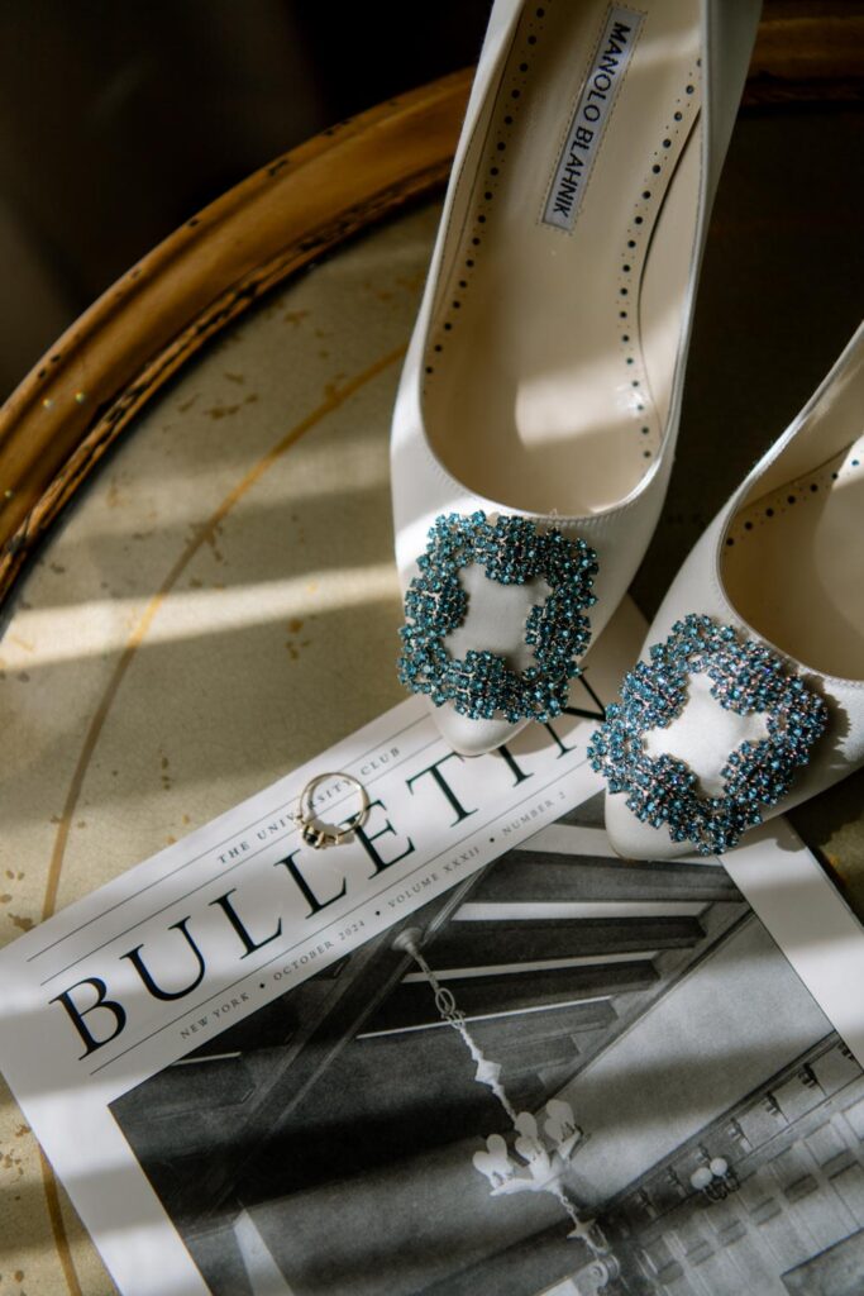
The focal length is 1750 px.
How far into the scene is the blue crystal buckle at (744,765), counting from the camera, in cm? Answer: 43.9 cm, roughly.
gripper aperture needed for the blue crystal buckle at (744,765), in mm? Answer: I'd estimate 49 mm.
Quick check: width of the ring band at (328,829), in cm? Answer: Around 2.2 cm across.
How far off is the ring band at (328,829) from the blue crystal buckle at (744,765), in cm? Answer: approx 11.3 cm
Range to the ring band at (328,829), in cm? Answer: The camera is 47.4 cm from the ring band at (328,829).
